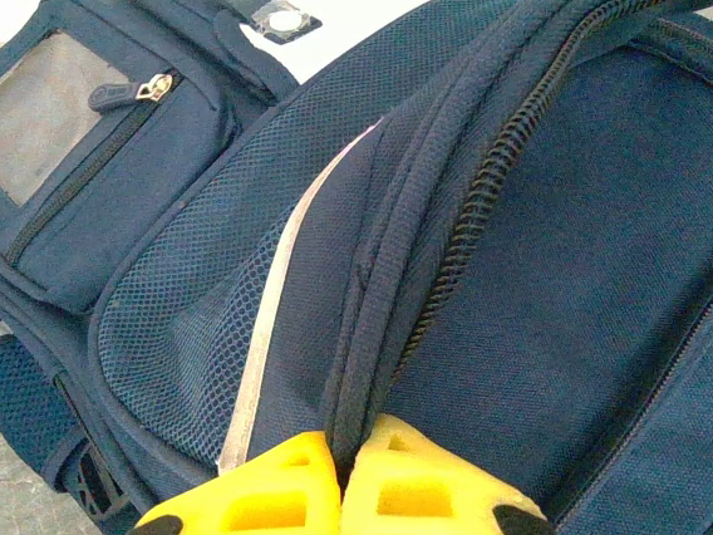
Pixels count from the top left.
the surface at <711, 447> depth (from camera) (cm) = 14
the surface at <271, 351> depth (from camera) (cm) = 12
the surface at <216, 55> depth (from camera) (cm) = 22
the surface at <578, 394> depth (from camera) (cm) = 14
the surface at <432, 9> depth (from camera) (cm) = 20
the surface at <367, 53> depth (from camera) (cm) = 19
